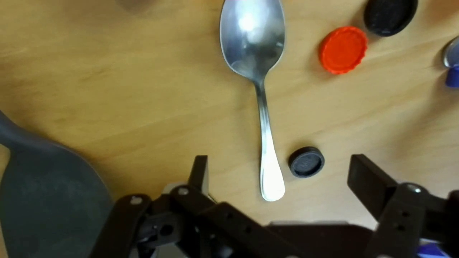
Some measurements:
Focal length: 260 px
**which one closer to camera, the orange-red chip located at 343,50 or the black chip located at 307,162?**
orange-red chip

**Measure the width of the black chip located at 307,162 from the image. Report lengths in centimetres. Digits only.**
3.1

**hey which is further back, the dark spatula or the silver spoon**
dark spatula

